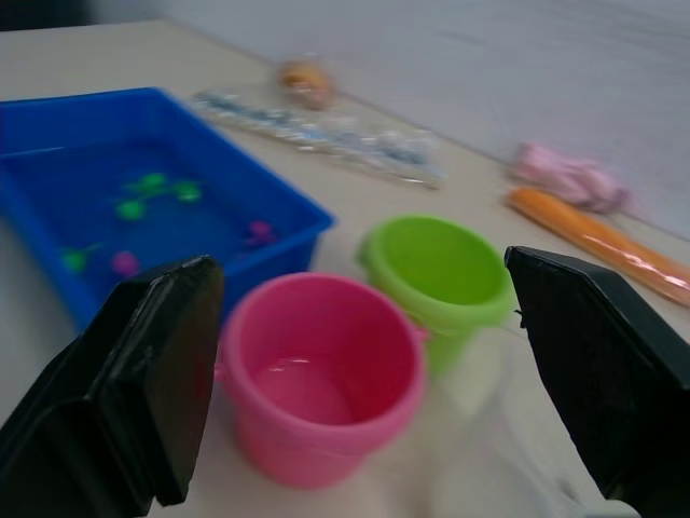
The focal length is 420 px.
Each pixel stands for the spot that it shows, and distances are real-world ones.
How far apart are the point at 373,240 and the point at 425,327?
0.230ft

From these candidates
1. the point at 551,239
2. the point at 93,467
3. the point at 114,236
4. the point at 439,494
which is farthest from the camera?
the point at 551,239

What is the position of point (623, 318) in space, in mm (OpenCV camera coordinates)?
(43, 10, 64)

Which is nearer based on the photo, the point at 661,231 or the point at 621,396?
the point at 621,396

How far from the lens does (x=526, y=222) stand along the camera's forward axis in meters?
0.559

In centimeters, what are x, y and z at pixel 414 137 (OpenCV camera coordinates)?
(10.8, -18.3, 66.1)

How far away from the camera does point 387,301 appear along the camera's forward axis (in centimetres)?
25.0

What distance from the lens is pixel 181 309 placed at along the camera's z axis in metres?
0.071

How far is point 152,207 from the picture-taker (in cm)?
39.2

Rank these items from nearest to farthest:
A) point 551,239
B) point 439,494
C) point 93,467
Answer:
point 93,467
point 439,494
point 551,239

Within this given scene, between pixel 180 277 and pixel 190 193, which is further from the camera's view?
pixel 190 193

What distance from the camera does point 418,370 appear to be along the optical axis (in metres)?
0.223

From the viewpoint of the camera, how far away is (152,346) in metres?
0.062

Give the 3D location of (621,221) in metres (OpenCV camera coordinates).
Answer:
(0.413, -0.049, 0.624)

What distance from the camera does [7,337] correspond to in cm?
27.4

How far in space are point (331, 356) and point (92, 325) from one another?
0.750ft

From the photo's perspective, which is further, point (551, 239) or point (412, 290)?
point (551, 239)

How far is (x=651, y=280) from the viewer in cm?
51.4

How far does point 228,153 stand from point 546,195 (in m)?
0.421

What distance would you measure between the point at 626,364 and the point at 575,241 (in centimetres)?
55.7

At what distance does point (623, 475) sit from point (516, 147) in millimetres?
666

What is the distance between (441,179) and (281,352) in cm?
39.2

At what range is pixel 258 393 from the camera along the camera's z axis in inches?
7.62
